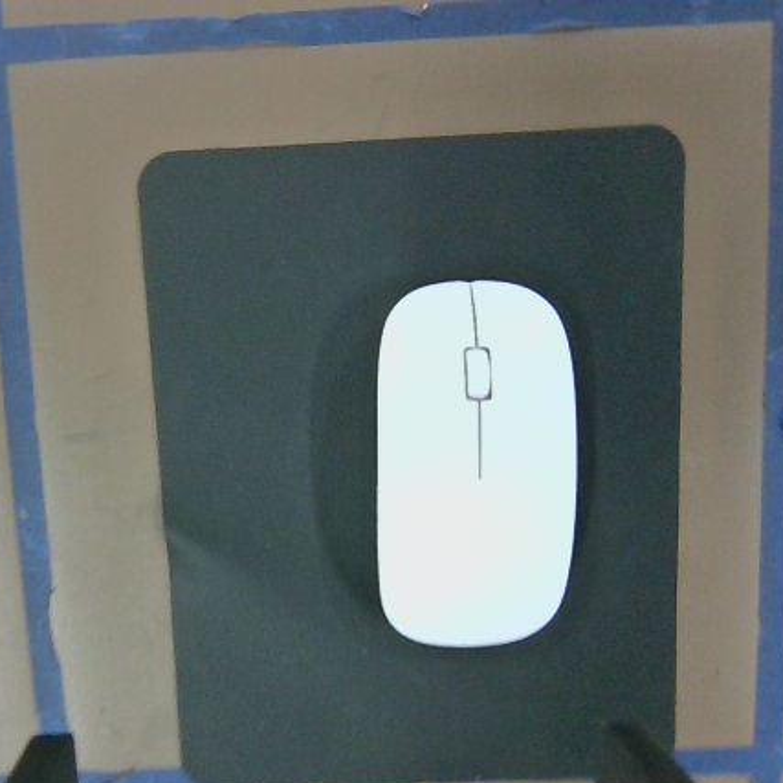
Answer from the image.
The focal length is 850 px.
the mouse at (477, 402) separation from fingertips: 120 millimeters
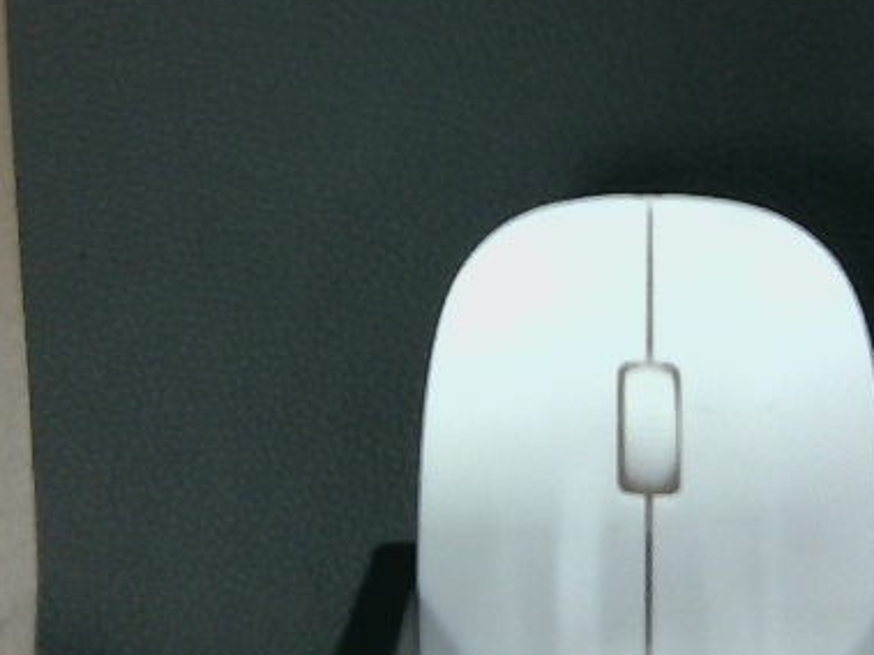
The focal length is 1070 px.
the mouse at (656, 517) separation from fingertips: 31 millimeters
